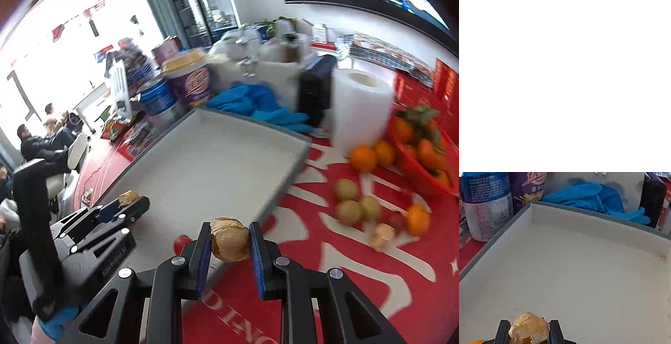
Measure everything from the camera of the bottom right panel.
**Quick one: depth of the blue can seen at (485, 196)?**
188 mm

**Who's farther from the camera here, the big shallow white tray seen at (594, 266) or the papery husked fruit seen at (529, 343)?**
The big shallow white tray

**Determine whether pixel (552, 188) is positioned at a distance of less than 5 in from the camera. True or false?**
False

